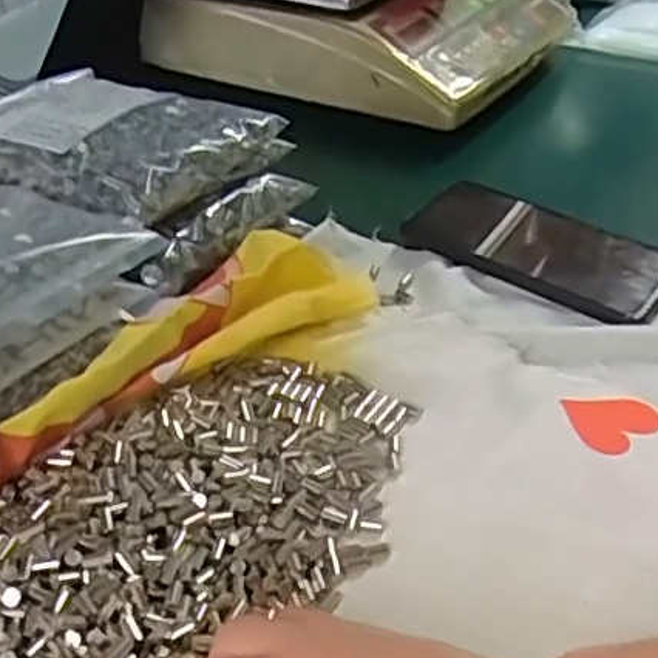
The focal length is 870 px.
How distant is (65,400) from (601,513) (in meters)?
0.242

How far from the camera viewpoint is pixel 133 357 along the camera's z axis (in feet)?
1.358

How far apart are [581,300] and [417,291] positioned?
0.314ft

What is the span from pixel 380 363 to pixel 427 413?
0.141ft

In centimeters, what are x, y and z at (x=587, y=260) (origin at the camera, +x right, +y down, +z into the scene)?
(15.7, -4.2, 51.9)

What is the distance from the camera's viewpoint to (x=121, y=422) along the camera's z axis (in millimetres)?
423

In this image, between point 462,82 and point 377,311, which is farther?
point 462,82

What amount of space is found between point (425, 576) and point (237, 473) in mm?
94

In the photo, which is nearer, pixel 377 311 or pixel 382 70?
pixel 377 311

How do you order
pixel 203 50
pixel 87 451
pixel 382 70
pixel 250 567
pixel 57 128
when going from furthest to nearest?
pixel 203 50 → pixel 382 70 → pixel 57 128 → pixel 87 451 → pixel 250 567

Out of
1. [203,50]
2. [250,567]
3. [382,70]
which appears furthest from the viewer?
[203,50]

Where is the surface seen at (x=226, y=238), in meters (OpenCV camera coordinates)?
(-0.059, -0.052, 0.499)

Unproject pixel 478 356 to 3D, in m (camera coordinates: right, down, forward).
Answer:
(0.078, 0.014, 0.449)

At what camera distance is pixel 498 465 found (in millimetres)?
398

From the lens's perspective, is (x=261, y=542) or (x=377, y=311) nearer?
(x=261, y=542)

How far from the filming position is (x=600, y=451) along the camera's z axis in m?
0.407

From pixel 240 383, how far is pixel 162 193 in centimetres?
10.7

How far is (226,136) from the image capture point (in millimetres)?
492

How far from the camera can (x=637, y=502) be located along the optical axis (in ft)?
1.245

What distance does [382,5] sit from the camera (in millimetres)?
690

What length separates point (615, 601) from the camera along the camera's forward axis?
339 millimetres

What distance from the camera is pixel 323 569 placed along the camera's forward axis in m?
0.359

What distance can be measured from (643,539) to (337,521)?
12.9 cm
